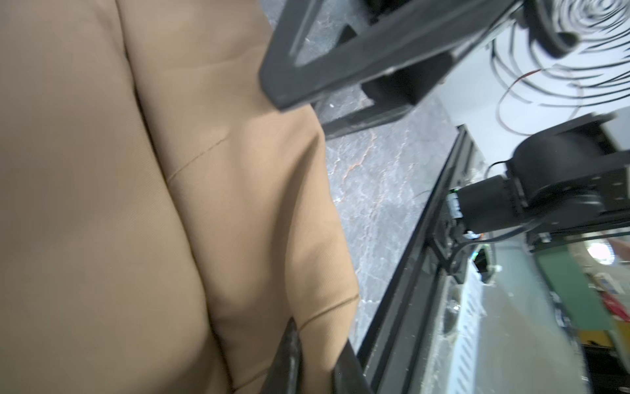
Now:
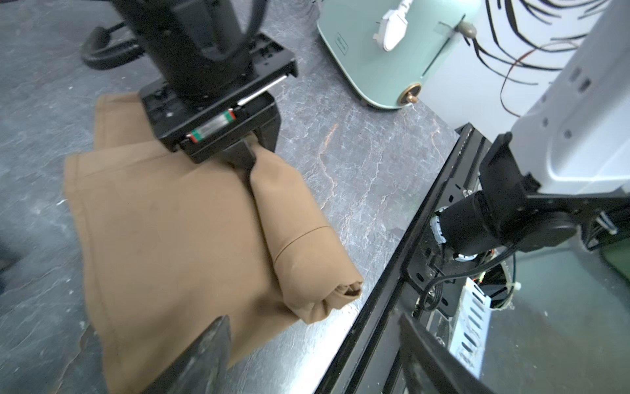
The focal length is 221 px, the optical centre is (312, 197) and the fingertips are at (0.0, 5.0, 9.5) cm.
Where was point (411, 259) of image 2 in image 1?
[435, 226]
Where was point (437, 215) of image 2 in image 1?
[453, 192]
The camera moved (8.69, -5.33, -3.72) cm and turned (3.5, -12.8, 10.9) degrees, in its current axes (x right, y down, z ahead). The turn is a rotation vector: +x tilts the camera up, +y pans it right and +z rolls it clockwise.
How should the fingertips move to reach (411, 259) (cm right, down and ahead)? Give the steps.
Same point in image 1: (435, 226)
Lens distortion: small
With the camera's turn undone = (435, 226) rotated by (-3.5, 12.8, -10.9) degrees = (517, 213)
Shift in x = 517 - 411 = 106 px
Pixels from centre = 517 - 312 = 205 px
Depth = (focal length × move right - pixels from centre × move ahead) / shift = (221 × 8.69 - 205 × (-3.72)) / 106 = (1920.49 - (-762.6)) / 106 = 2683.09 / 106 = 25.3 cm
Right of the camera ≈ 11.3 cm
Down from the camera ≈ 6.6 cm
Offset = (right, down, depth) - fingertips = (11.3, 6.6, 25.3) - (0.0, 5.0, 9.5) = (11.3, 1.6, 15.8) cm
If I closed now, would that point be between the fingertips? no
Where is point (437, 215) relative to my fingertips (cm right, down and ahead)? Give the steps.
Same point in image 1: (453, 192)
Lens distortion: small
With the camera's turn undone = (453, 192) rotated by (-3.5, 12.8, -10.9) degrees = (531, 169)
Shift in x = 531 - 437 = 94 px
Pixels from centre = 531 - 312 = 219 px
Depth = (focal length × move right - pixels from centre × move ahead) / shift = (221 × 8.69 - 219 × (-3.72)) / 94 = (1920.49 - (-814.68)) / 94 = 2735.17 / 94 = 29.1 cm
Right of the camera ≈ 16.4 cm
Down from the camera ≈ 2.2 cm
Offset = (right, down, depth) - fingertips = (16.4, 2.2, 29.1) - (0.0, 5.0, 9.5) = (16.4, -2.8, 19.6) cm
If I closed now, would that point be between the fingertips? no
